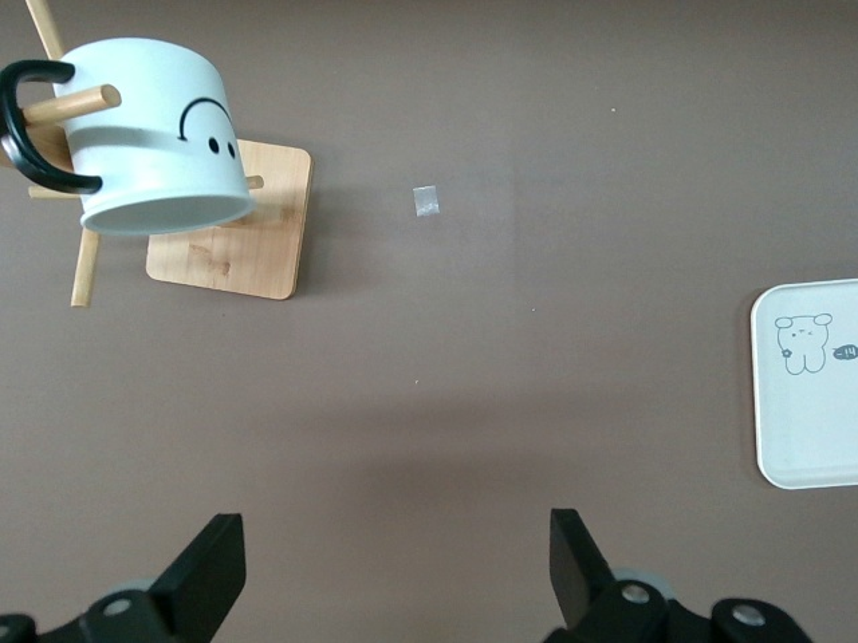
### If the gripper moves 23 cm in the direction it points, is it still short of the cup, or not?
no

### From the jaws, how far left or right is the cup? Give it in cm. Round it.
left by 13 cm

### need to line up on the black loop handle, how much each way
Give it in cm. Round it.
left by 17 cm and up by 13 cm

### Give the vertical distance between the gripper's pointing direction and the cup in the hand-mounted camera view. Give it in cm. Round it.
up by 14 cm

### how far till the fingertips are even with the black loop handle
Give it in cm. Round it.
8 cm

